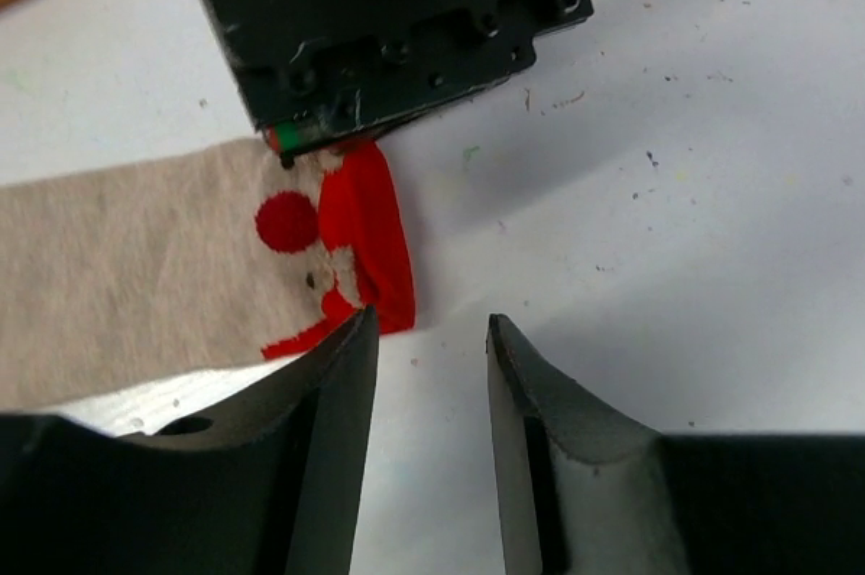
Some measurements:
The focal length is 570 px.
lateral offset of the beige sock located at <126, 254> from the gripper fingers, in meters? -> Around 0.114 m left.
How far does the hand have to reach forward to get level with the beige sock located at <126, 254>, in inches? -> That'd be 1.9 in.
